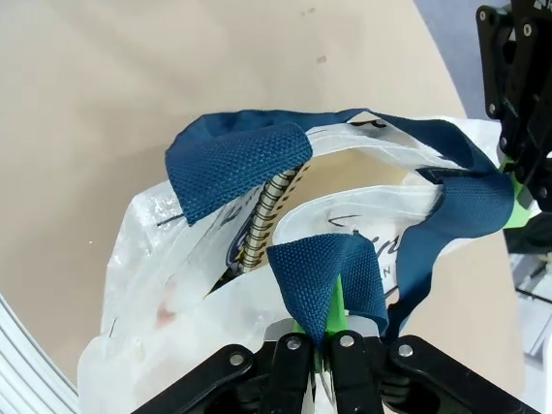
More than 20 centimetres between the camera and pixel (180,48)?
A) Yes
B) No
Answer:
A
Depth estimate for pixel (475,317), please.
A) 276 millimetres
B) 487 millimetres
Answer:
B
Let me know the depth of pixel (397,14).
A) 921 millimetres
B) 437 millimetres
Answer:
B
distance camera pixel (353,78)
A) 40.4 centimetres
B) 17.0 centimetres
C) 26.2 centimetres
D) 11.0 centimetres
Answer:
A
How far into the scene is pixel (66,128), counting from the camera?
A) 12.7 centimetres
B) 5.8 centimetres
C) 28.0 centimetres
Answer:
C
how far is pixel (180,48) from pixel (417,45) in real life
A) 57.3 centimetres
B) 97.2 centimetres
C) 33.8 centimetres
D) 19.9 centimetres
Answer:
C
